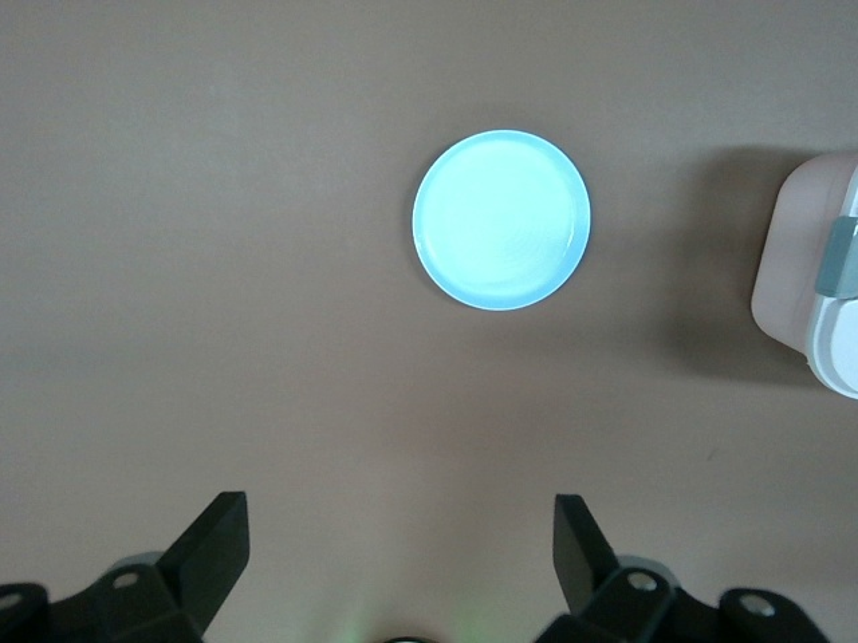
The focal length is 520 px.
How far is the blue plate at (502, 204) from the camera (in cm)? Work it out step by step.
Actual span ~ 18.6 cm
Edge pixels: (501, 130), (501, 310)
Span in the image = 310 - 130 = 180 px
Depth = focal length * actual span / span in the image = 520 * 18.6 / 180 = 53.7 cm
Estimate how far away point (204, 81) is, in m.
0.530
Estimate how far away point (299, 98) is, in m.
0.533
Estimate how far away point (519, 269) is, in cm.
57.1
